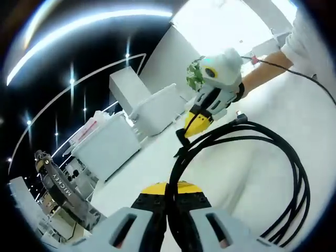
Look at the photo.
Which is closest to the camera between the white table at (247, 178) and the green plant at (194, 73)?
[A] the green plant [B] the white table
[B] the white table
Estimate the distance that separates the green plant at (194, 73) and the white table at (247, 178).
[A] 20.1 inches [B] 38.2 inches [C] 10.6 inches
[B] 38.2 inches
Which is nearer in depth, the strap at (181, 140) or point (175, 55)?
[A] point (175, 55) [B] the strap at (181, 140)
[B] the strap at (181, 140)
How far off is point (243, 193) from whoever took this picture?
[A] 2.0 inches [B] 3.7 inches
[B] 3.7 inches
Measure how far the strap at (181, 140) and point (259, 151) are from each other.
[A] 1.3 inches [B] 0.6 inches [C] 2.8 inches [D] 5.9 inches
[D] 5.9 inches
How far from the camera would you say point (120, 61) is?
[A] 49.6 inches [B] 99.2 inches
[B] 99.2 inches
